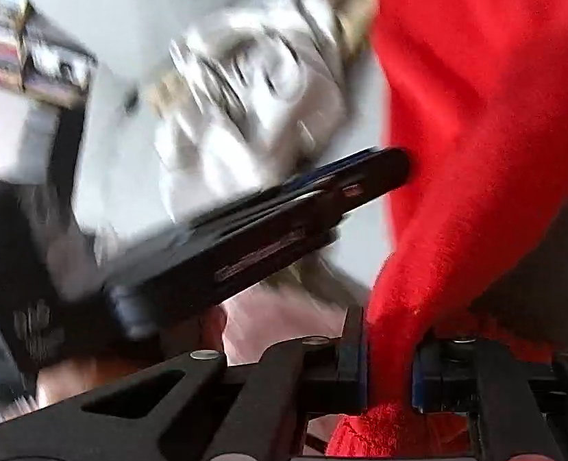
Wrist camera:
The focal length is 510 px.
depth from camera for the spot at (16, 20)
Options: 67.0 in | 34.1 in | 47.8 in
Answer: 67.0 in
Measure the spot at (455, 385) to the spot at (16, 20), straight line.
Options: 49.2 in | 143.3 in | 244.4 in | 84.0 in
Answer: 84.0 in
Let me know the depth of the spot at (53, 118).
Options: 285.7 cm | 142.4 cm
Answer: 285.7 cm
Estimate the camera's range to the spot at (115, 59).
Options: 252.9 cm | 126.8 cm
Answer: 126.8 cm
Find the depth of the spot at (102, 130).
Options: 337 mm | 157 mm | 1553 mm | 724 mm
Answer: 1553 mm
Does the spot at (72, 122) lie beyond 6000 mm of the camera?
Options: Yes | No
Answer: No
